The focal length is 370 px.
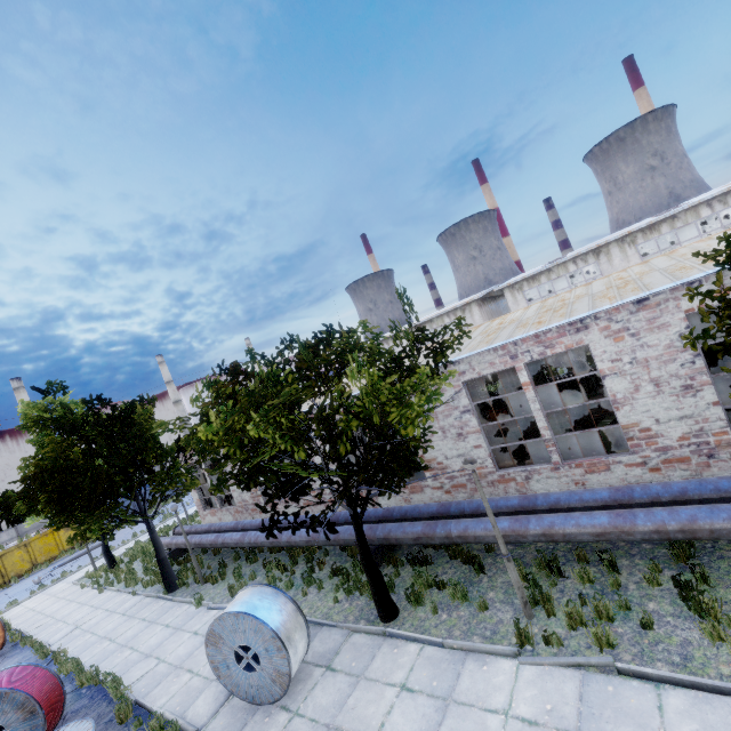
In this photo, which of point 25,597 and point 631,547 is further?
point 25,597

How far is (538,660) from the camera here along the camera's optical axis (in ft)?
20.4

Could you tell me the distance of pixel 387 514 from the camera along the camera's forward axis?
38.3 ft

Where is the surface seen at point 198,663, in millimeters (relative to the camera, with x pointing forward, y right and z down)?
(9914, -4539, 8071)

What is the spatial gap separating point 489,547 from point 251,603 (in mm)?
6063

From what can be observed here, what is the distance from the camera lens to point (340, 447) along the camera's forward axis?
6.91 meters

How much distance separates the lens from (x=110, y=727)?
345 inches

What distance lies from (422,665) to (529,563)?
136 inches

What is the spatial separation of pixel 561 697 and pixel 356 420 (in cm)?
536

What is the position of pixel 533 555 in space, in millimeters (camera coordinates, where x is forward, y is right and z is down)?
(9008, 4152, 4687)

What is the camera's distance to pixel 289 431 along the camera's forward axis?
7504 mm

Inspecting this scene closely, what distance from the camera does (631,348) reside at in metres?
9.19

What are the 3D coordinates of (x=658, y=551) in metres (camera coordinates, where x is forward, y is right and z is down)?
(7.69, 6.16, 3.90)

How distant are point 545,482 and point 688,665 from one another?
5734 mm

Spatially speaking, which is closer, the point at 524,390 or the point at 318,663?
the point at 318,663

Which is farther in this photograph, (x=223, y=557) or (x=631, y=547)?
(x=223, y=557)

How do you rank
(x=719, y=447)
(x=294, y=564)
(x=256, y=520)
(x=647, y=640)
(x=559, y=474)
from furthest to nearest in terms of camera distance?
(x=256, y=520) → (x=294, y=564) → (x=559, y=474) → (x=719, y=447) → (x=647, y=640)

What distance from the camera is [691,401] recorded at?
28.7 ft

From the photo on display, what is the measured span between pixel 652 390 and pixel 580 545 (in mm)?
4225

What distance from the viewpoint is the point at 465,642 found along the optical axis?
23.3 ft

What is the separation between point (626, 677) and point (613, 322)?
24.0 feet

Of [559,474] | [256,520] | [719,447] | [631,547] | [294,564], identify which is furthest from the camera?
[256,520]

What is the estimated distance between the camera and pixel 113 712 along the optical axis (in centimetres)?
903
